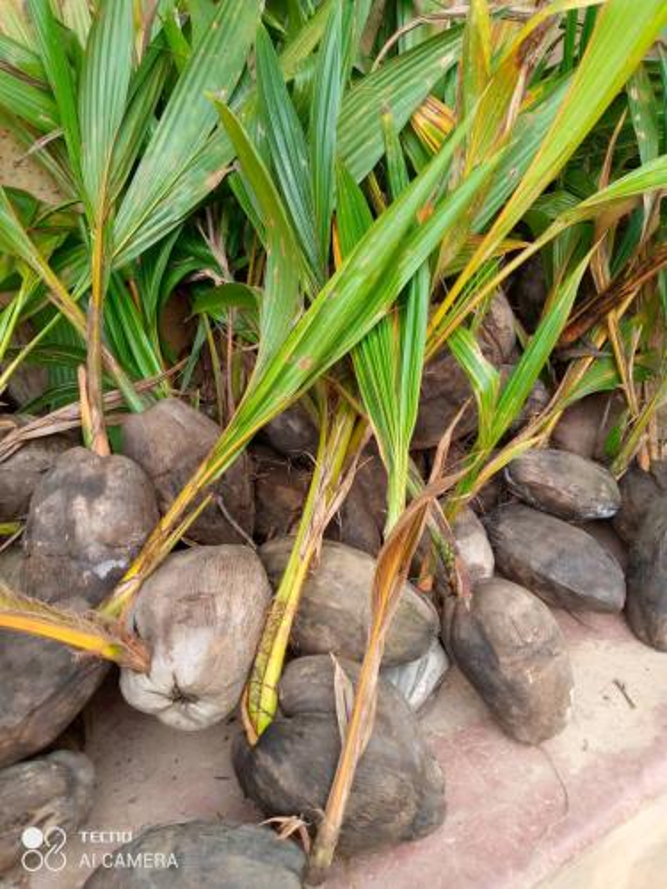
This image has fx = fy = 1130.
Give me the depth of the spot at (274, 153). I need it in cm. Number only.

112.5

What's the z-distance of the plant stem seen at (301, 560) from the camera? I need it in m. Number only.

1.116

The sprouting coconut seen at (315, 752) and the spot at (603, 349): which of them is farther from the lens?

spot at (603, 349)

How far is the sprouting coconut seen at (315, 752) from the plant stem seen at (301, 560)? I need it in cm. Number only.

18.7

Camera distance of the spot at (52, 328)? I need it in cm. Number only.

135.4

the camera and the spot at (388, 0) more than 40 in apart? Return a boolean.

true

